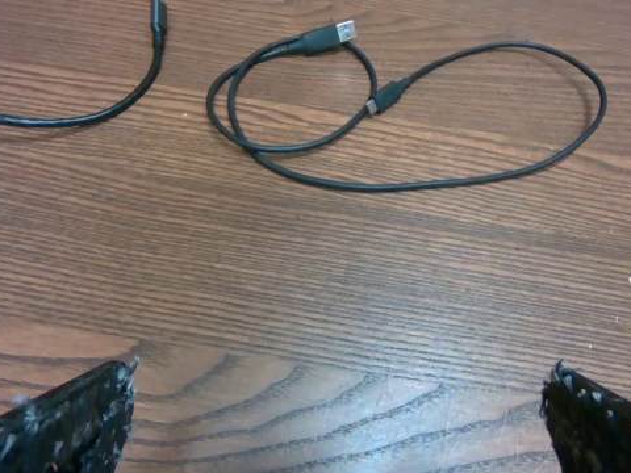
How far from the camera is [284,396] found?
0.183 m

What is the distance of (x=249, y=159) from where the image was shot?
250 mm

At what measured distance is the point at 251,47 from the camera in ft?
0.996

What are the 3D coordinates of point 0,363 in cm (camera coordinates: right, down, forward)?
(-13.1, 5.3, 18.7)

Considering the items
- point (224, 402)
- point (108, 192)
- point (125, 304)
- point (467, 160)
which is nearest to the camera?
point (224, 402)

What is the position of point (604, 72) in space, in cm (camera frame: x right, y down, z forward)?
(22.1, -12.6, 31.0)

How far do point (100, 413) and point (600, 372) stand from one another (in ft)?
0.682

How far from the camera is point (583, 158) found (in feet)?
0.859

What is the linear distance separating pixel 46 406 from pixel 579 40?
0.411 m

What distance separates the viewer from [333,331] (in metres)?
0.198

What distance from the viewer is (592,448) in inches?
2.99

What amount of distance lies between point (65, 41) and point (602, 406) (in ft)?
1.160

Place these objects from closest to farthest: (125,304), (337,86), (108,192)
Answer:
(125,304)
(108,192)
(337,86)

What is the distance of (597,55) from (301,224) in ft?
0.931

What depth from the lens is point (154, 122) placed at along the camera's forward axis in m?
0.262

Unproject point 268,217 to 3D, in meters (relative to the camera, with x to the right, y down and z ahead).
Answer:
(-0.024, -0.010, 0.230)

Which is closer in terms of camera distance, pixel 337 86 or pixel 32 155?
pixel 32 155

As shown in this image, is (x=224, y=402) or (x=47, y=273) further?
(x=47, y=273)

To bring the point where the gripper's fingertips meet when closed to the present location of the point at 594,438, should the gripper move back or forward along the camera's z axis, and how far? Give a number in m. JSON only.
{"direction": "back", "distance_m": 0.021}

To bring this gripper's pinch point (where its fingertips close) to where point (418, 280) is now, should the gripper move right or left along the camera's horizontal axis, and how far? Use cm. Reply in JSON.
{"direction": "right", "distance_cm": 4.7}

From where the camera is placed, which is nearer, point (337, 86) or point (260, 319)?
point (260, 319)

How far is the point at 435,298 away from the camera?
0.208 metres

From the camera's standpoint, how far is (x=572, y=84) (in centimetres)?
30.0

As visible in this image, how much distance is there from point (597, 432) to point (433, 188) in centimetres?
18.3

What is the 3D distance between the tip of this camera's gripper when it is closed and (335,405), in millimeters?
95

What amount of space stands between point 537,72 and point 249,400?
298 mm

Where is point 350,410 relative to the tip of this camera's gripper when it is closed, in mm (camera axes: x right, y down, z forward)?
(9, 40, 86)
